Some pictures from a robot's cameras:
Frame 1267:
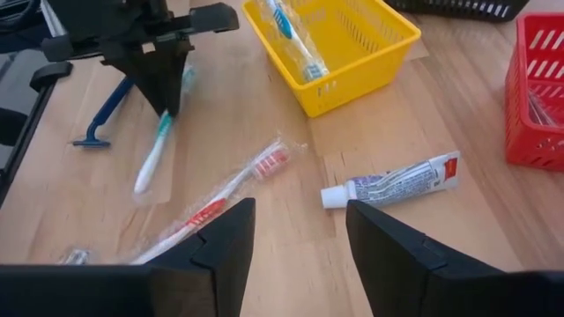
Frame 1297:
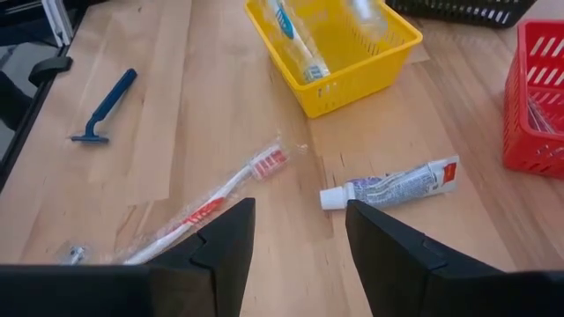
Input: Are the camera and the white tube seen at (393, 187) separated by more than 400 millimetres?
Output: No.
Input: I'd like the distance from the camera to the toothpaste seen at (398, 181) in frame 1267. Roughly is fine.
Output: Close to 205 millimetres.
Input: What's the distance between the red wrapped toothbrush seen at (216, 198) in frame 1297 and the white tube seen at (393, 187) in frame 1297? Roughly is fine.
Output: 145 millimetres
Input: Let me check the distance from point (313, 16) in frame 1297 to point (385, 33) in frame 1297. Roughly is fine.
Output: It comes to 104 millimetres.
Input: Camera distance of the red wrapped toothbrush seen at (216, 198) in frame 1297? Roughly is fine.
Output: 249 millimetres, roughly.
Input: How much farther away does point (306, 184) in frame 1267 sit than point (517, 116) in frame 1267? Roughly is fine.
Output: Around 59 millimetres, I think.
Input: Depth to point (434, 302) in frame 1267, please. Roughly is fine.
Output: Its depth is about 57 millimetres.
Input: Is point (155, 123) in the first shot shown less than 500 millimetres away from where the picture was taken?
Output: Yes.
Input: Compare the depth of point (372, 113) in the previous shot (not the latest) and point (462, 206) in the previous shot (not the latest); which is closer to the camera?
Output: Point (462, 206) in the previous shot (not the latest) is closer.
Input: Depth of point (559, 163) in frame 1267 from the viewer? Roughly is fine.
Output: 196 millimetres or so.
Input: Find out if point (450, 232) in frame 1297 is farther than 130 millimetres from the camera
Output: Yes.
